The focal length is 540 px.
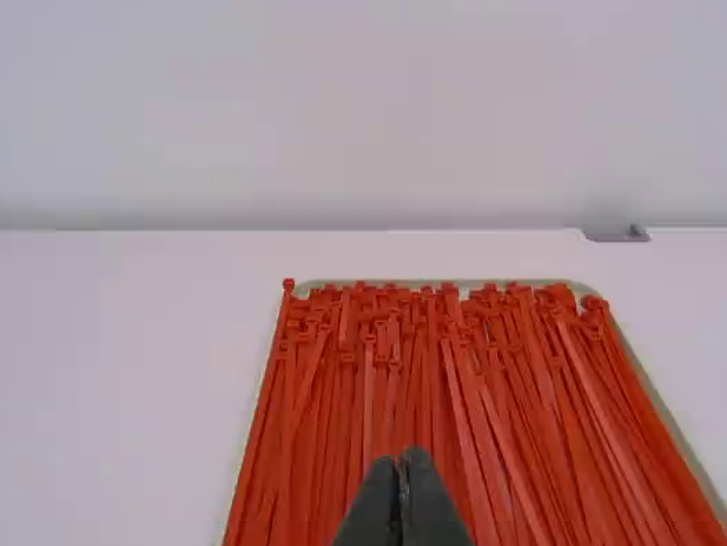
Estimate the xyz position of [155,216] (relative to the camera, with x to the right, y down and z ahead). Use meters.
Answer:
(-0.220, -0.060, 0.588)

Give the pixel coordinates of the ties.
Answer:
(498, 416)

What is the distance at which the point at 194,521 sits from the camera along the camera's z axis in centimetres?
28.5

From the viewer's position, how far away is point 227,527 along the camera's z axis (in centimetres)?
27.5

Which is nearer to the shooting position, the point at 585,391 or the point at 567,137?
the point at 585,391

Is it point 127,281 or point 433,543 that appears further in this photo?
point 127,281

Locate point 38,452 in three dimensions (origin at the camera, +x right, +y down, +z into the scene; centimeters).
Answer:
(-19.2, 10.6, 32.7)

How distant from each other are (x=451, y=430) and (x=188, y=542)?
0.157 meters

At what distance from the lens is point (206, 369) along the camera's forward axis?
0.387 m

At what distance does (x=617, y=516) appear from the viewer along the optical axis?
272mm

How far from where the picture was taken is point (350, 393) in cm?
35.4

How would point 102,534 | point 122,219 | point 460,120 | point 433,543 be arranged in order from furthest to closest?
1. point 122,219
2. point 460,120
3. point 102,534
4. point 433,543

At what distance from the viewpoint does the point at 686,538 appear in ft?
0.848

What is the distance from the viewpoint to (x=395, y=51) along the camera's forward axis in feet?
1.652

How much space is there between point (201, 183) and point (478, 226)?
0.298m

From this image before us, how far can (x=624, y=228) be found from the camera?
0.581 metres

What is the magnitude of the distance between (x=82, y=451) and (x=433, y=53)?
426 millimetres

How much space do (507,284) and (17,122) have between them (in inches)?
19.19
